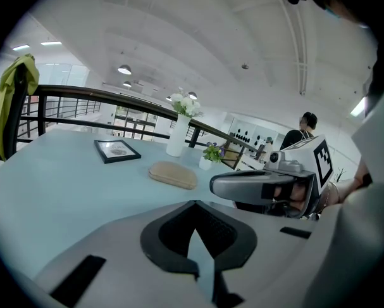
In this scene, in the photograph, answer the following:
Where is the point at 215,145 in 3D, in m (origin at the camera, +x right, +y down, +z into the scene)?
(0.125, -0.046, 0.498)

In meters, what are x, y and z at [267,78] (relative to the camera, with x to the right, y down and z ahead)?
(2.548, -2.549, 2.198)

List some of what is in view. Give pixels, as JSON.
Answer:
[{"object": "black metal railing", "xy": [86, 93]}]

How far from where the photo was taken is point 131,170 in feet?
0.95

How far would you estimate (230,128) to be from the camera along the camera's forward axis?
496.0cm

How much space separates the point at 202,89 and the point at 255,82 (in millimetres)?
2790

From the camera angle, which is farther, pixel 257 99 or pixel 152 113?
pixel 257 99

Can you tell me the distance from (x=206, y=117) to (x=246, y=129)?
223.7cm

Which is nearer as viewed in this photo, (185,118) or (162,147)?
(185,118)

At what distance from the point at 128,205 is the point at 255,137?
5334 mm

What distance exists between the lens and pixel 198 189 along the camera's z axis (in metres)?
0.33

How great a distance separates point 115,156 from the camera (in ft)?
0.98

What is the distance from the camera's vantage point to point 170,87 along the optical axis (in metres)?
4.57

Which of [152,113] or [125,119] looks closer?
[152,113]

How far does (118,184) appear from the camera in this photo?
21.4 cm

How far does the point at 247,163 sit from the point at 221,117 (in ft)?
11.81

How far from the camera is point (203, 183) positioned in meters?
0.39

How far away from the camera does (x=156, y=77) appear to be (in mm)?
3788
